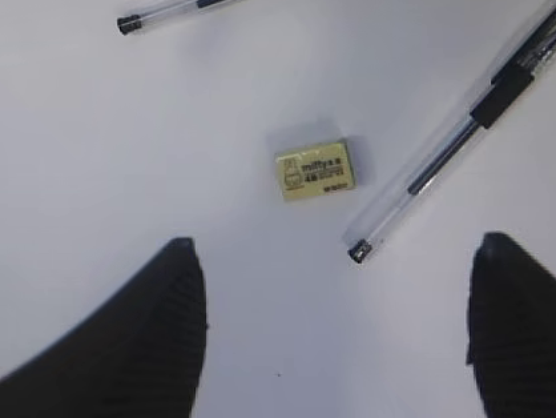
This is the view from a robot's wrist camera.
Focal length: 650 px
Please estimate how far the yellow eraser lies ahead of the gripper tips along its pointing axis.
~15 cm
